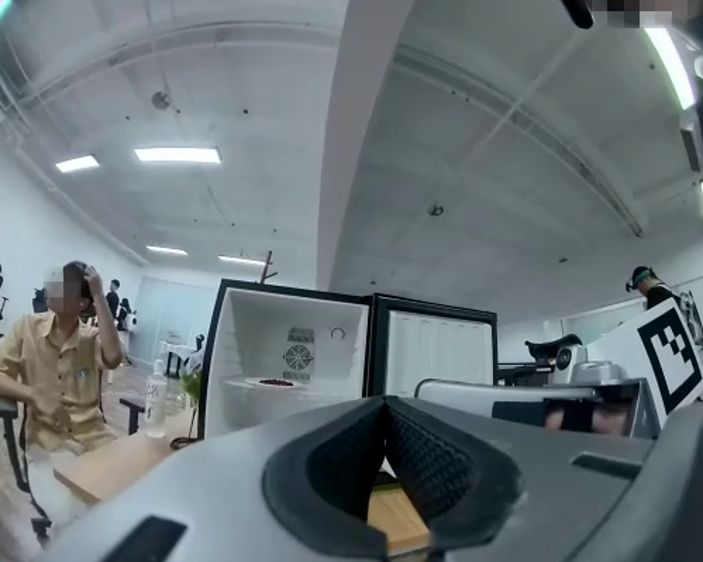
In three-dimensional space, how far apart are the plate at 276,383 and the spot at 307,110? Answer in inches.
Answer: 108.0 inches.
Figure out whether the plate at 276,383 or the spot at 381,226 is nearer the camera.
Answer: The plate at 276,383.
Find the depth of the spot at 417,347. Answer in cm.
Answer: 49.1 centimetres.
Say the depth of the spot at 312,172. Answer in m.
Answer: 2.990 metres.
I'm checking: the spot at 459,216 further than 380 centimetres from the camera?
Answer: No.
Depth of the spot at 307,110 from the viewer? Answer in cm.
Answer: 209.9 centimetres.
